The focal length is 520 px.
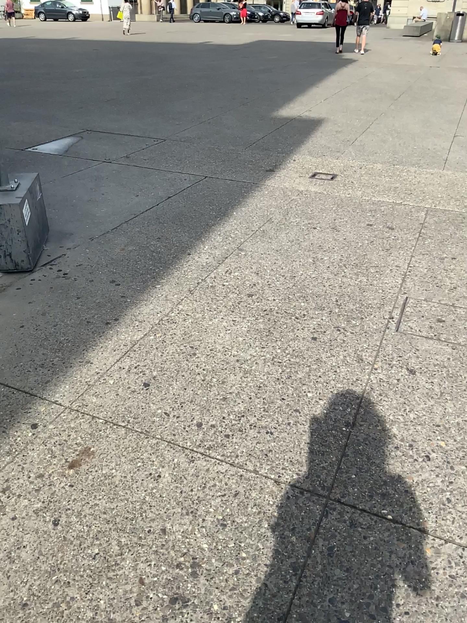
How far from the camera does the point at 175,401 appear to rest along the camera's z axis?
2.23 m

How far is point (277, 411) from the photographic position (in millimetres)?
2182

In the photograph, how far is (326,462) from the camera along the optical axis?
1.94 m

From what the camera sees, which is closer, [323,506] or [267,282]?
[323,506]

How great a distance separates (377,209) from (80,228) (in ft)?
7.90

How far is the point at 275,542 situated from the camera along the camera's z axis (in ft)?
5.39

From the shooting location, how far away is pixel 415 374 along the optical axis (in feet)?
7.84

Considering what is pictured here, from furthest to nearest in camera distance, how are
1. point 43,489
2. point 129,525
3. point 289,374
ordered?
point 289,374 > point 43,489 > point 129,525

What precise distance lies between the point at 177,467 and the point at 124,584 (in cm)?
46

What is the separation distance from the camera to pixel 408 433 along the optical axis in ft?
6.77

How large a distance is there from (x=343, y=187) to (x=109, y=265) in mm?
2496

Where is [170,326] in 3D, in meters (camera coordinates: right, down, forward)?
(-0.33, 0.11, 2.74)

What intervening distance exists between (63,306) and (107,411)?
0.96 m

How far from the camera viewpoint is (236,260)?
345 cm

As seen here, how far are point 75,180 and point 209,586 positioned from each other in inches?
168

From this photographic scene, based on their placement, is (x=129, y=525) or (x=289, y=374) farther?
(x=289, y=374)

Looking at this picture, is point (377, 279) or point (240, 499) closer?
point (240, 499)

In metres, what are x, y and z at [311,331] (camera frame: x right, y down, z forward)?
(0.41, 0.14, 2.71)

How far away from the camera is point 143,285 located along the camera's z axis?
10.3 ft

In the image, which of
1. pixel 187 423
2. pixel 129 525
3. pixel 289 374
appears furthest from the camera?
pixel 289 374

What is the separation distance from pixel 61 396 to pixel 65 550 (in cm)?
76

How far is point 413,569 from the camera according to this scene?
61.8 inches

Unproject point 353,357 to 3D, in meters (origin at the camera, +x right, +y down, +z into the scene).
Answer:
(0.58, 0.26, 2.51)
